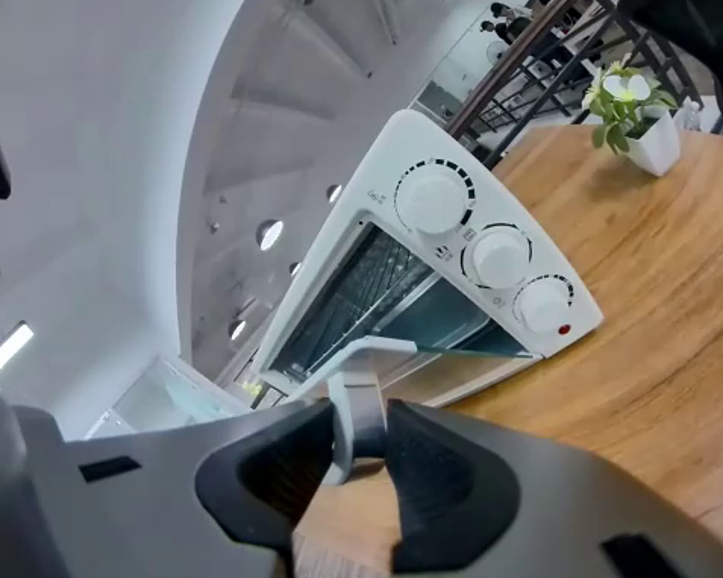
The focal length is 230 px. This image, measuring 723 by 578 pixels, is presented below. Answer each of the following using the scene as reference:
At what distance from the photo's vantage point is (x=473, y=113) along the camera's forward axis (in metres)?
0.752

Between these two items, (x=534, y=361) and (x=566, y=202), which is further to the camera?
(x=566, y=202)

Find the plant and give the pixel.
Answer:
(634, 109)

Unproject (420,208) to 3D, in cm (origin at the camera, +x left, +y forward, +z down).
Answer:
(-3.8, 14.1, -5.3)

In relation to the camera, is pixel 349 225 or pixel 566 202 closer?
pixel 349 225

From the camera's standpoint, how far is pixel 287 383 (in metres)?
0.371

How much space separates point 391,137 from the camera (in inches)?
5.03

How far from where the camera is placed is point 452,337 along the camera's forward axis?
0.892ft

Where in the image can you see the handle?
(358,407)

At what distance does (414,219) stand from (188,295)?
273.7cm

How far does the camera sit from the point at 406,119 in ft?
0.394

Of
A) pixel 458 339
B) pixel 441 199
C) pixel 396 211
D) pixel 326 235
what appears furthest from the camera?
pixel 458 339

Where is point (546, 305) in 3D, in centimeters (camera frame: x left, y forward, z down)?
(-15.0, 15.5, 1.4)

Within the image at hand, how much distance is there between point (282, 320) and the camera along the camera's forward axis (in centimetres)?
25.9

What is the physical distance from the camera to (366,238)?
19.8 centimetres

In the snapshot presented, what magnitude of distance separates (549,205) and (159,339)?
3.996 m

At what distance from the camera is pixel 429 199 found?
137mm

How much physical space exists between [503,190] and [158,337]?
3908mm

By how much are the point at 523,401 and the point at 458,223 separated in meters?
0.215
